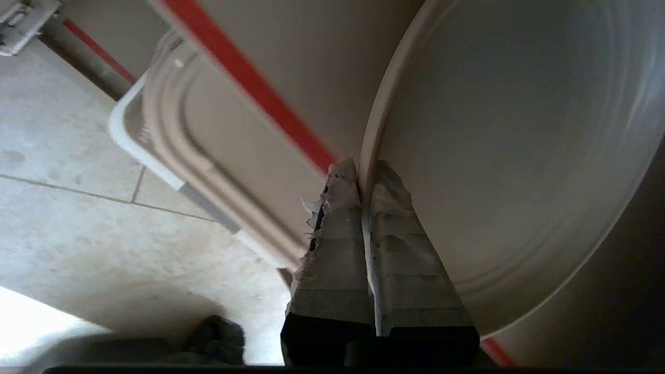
Operator: What distance is the dish at [509, 155] from the camera at in centimetres? Answer in JSON.
Robot: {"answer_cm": 20.5}
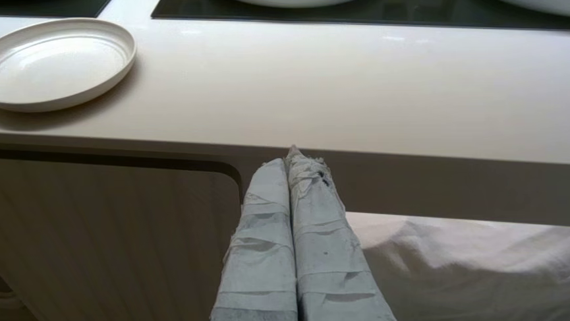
Operator: What distance is the spot at [35, 196] from the camera at in centimetres? Answer in JSON.
Robot: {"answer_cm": 49.0}
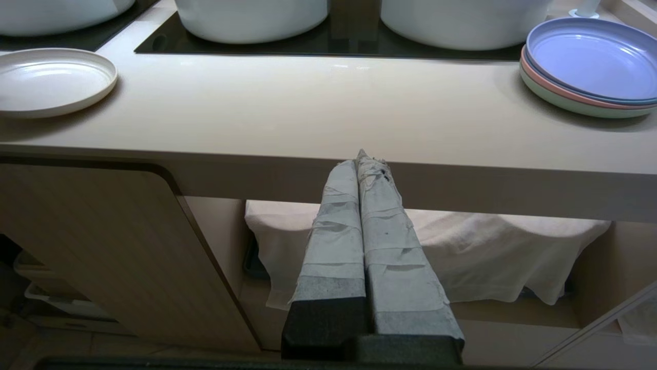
Operator: What distance is the white cloth at [461, 242] from the camera at in centimetres? Answer in JSON.
Robot: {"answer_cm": 67.3}
